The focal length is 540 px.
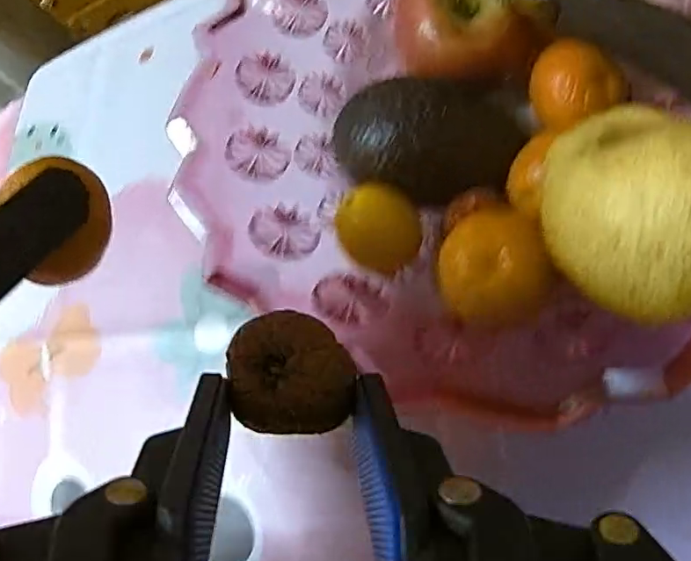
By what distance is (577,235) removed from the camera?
0.437 feet

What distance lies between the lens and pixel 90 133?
1.162 feet

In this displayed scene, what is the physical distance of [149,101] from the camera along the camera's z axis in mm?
338

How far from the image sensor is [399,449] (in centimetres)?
9.8

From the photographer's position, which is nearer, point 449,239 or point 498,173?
point 449,239

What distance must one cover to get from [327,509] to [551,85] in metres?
0.205

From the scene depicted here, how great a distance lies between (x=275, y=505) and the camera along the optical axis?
0.238m

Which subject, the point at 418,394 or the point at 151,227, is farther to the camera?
the point at 151,227

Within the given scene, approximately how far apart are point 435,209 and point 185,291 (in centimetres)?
15.0

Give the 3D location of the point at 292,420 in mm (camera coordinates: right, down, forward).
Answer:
(-12, 33, 123)

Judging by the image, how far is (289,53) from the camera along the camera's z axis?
0.250 metres

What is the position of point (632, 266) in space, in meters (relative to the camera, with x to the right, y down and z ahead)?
(0.072, -0.003, 0.122)

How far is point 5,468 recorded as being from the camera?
0.310 meters

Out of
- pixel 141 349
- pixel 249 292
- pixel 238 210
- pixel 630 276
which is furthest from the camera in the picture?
pixel 141 349

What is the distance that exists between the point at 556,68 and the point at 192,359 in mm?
224

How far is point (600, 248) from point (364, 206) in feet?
0.299

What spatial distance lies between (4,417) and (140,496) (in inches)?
12.87

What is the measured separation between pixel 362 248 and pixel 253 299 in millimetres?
44

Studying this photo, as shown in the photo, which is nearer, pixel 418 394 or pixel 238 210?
pixel 418 394

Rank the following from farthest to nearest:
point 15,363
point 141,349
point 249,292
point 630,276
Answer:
point 15,363
point 141,349
point 249,292
point 630,276

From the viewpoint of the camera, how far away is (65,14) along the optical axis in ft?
3.777

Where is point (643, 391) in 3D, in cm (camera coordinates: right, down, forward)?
(8.5, 3.2, 13.4)

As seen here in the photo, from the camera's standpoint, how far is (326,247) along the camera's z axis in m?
0.220
